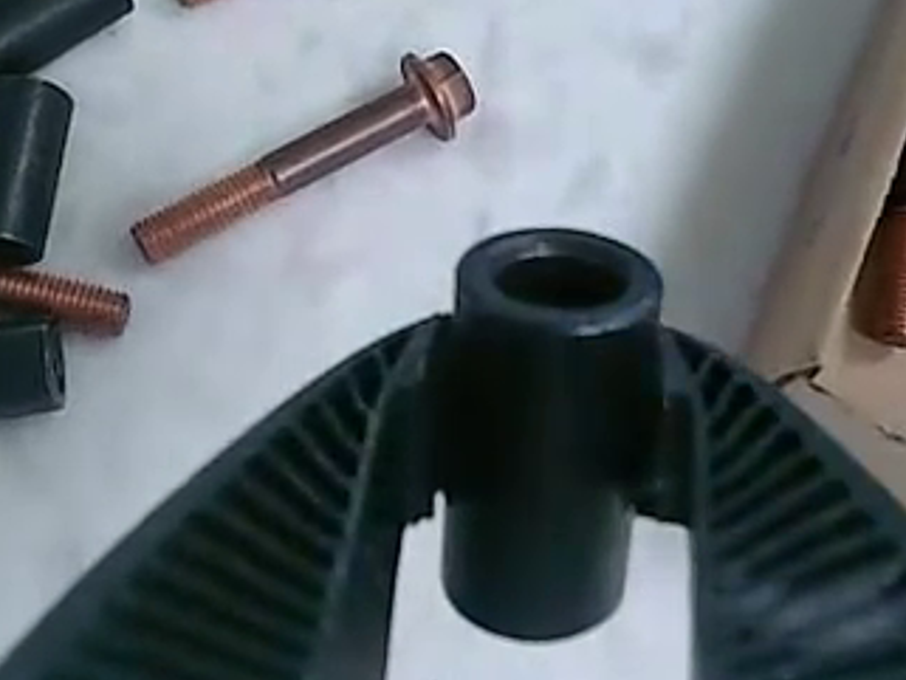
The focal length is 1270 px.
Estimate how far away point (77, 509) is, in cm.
23.7
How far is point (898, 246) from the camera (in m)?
0.285
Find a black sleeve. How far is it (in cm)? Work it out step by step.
Position in the image: (551, 483)
Endpoints: (553, 229), (553, 639)
Span in the image = 639 - 229 = 410 px
True span ≈ 4.3 cm
Distance from the camera = focal length · true span / span in the image = 1270 · 4.3 / 410 = 13.3 cm
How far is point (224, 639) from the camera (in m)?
0.089
